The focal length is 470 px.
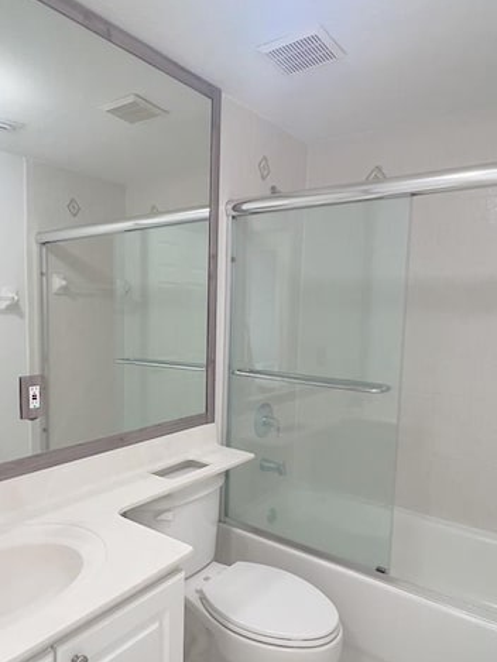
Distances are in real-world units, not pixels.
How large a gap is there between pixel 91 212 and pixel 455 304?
1.72 m

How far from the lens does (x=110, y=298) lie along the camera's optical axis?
1715 mm

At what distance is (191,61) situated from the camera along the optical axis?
176cm

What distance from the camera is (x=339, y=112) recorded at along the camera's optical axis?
7.33ft

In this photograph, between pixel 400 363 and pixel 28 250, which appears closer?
pixel 28 250

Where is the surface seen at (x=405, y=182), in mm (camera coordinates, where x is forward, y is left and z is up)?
(1716, -541, 513)

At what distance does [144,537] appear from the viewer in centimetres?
118

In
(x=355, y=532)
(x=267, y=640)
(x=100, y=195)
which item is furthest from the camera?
(x=355, y=532)

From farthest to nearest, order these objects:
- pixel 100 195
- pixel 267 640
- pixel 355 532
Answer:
pixel 355 532
pixel 100 195
pixel 267 640

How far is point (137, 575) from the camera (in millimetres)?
1011

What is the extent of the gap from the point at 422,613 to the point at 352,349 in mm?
1037

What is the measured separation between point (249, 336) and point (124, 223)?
0.79m

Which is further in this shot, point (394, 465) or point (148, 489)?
point (394, 465)

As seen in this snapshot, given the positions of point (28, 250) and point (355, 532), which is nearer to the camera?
point (28, 250)

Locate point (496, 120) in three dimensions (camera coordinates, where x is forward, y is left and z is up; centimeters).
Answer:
(222, -108, 92)

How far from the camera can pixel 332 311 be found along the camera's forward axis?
7.26ft

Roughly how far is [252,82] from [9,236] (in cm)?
117

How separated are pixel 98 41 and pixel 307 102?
38.0 inches

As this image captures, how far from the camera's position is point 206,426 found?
2027 millimetres

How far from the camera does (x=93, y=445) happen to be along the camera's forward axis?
1510 mm

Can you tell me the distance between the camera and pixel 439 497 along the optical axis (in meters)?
2.35

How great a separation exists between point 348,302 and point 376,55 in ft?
3.13

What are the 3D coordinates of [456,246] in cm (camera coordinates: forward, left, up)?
(235, -98, 40)
